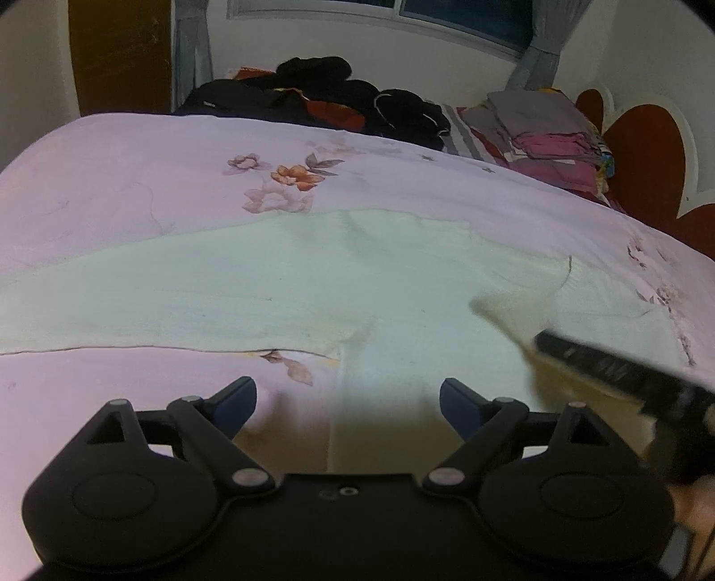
Q1. depth from camera for the point at <316, 347>
A1. It's about 0.224 m away.

Q2. Could you check which is nearer to the camera, the point at <396, 234> or the point at <428, 45>?
A2. Closer: the point at <396, 234>

Q3. How far is the point at <607, 281> from me, looking through this camera?
A3. I'd estimate 0.329 m.

Q4. Tell me how far into the scene the point at <456, 115> sits, measured from the camera.
A4. I'd say 1.419 m.

Q5. Check which of the point at <544, 199> and the point at <111, 189> is farther from the camera.
A5. It would be the point at <544, 199>.

Q6. what is distance between the point at <396, 234> and the point at <456, 115>
A6. roughly 1.502 m

